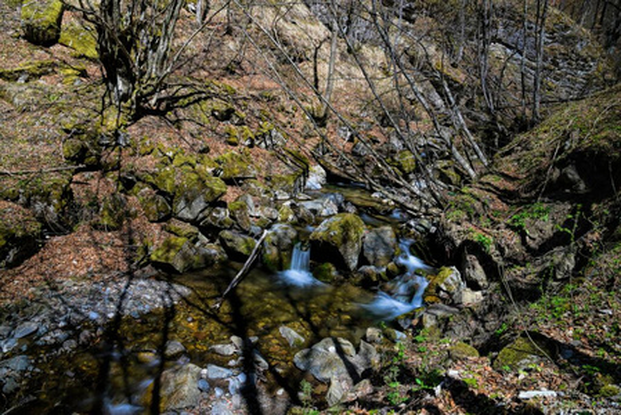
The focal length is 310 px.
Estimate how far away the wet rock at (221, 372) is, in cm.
454.1
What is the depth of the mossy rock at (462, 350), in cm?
391.4
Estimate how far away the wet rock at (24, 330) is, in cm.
467.8
